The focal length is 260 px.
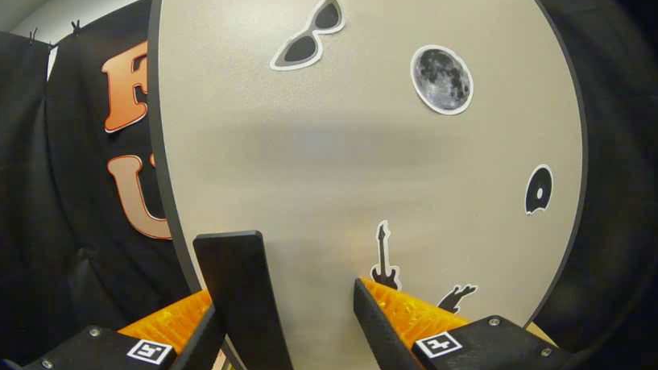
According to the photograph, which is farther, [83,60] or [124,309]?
[124,309]

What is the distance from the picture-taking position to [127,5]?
1.540 feet

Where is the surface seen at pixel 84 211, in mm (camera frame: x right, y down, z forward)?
(-741, 107, 547)

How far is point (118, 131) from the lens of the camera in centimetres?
54.0

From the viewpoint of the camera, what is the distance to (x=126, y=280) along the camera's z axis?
61.5cm

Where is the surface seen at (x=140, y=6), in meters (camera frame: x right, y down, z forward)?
(-0.565, -0.659, 0.476)

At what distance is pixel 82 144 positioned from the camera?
52.0 cm

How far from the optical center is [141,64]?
504 mm

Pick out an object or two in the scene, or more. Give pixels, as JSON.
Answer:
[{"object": "shoe cabinet door", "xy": [361, 156]}, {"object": "moon", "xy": [442, 80]}, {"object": "guitar", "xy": [383, 260]}, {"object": "disc", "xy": [539, 189]}]

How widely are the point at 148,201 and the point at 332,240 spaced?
2.136ft

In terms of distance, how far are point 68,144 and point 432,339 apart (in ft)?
3.129

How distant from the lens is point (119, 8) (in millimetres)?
467

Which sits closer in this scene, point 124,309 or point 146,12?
point 146,12

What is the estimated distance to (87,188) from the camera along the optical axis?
21.51 inches

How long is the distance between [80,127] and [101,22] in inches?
17.77

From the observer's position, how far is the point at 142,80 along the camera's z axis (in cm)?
51.4

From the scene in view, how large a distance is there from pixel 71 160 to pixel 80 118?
6.01 inches
